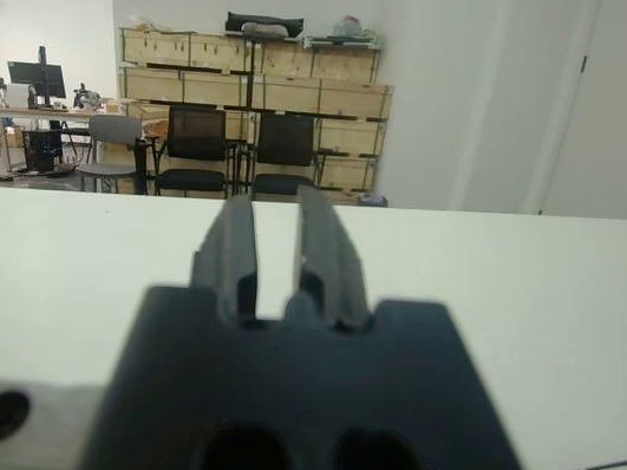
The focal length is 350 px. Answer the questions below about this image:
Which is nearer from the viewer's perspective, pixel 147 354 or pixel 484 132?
pixel 147 354

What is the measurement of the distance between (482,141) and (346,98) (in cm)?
98.1

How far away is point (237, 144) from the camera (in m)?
2.601

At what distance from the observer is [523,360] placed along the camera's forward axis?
0.289m

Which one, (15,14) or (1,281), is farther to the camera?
(15,14)

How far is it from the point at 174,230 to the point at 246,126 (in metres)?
2.433

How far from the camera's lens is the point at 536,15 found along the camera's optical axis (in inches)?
86.51

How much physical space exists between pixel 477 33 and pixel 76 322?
2.706 meters

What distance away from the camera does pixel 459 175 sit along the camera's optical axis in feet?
8.400

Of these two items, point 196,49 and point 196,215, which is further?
point 196,49

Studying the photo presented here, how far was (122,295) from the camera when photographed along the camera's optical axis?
29.6cm

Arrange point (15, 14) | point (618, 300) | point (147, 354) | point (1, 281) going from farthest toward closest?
point (15, 14), point (618, 300), point (1, 281), point (147, 354)

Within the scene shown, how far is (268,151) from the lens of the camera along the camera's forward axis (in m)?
2.629

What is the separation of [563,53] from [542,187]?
0.818 metres

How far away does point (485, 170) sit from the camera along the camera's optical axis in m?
2.494

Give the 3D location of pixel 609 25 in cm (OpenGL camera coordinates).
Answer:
(164.6, 116.8, -204.6)

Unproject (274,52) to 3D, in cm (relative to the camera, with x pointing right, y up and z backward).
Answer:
(-30.0, 140.9, -265.0)

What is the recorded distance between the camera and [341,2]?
2684mm

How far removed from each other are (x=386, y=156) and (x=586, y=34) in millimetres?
1324

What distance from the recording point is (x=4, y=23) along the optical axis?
3247mm

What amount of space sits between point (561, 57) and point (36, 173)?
13.651 feet

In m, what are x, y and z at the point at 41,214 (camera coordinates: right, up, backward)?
(-0.387, 0.029, -0.457)

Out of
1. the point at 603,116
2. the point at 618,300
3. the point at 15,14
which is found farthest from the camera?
the point at 15,14
